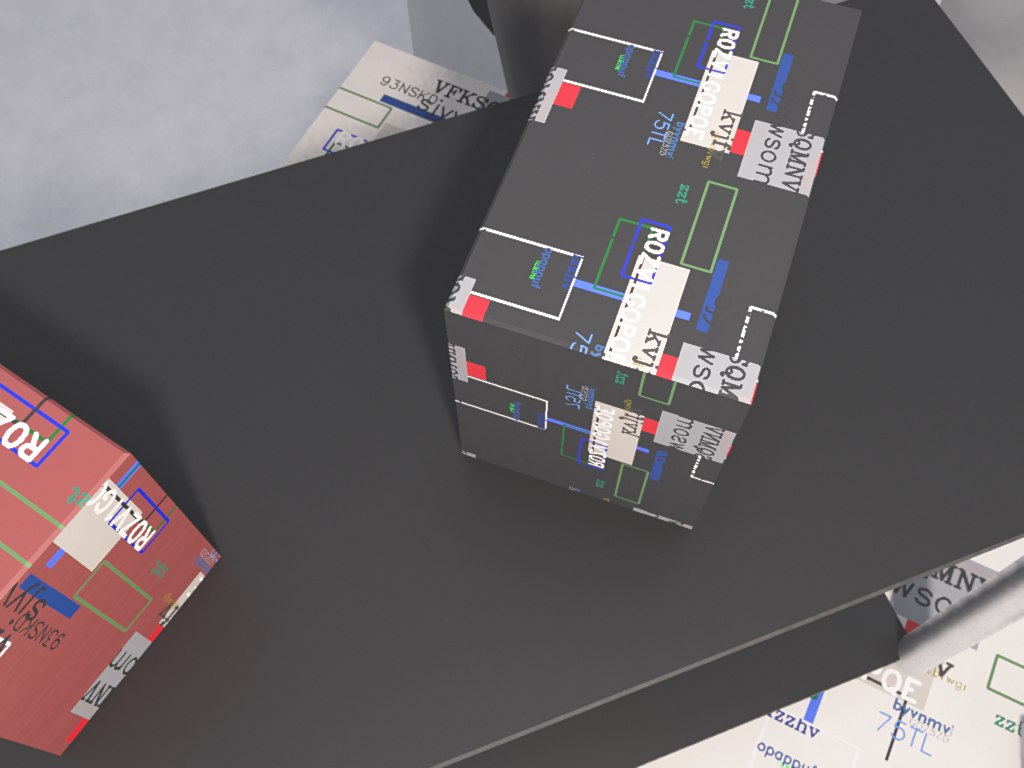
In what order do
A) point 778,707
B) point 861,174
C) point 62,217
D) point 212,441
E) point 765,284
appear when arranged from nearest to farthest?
1. point 765,284
2. point 212,441
3. point 861,174
4. point 778,707
5. point 62,217

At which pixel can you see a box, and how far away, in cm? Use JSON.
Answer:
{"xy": [645, 245], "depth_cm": 22.5}

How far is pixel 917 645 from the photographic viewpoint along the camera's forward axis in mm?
524

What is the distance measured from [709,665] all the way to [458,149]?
1.083 feet

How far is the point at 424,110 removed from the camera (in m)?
0.726

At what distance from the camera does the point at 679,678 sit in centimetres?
54.5

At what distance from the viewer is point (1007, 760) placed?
534mm

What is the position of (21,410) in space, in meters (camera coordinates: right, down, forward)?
(-0.102, 0.006, 0.217)

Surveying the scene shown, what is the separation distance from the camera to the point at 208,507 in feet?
0.934

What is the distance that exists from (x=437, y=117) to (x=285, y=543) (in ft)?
1.637

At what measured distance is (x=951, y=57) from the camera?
355mm

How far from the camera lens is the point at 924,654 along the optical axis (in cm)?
52.1

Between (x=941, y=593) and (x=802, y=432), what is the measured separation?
0.335 m

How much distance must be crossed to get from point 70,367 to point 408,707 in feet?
0.464

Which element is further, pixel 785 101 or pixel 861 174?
pixel 861 174

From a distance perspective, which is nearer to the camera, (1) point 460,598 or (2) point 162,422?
(1) point 460,598

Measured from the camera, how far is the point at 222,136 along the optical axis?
6.021ft

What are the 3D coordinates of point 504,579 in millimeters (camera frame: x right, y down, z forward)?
(-2, 52, 275)
